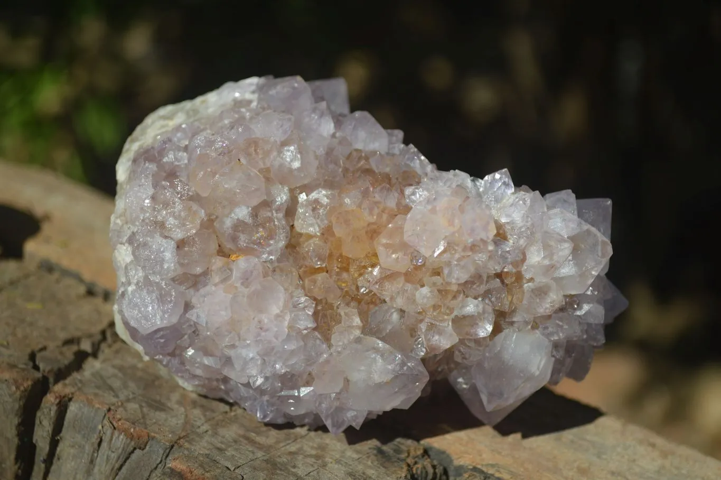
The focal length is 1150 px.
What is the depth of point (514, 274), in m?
0.248
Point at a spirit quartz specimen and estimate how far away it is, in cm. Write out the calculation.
Location: (345, 260)
Opposite edges: (114, 213), (612, 318)
Size in the image = √((612 − 114)² + (318 − 213)²) = 509 px
Real size ≈ 11.0 cm
Distance = focal length × real size ÷ size in the image = 1150 × 11.0 ÷ 509 = 24.9 cm
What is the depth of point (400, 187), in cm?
25.3
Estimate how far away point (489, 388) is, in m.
0.253
